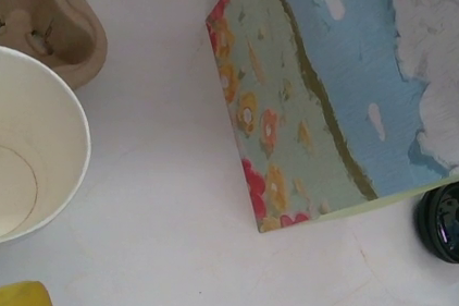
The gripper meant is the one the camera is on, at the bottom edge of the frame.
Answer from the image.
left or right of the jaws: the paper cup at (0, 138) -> Left
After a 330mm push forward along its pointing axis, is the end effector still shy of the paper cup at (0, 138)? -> No
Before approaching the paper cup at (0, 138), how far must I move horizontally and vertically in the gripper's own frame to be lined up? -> Left: 160mm; down: 38mm
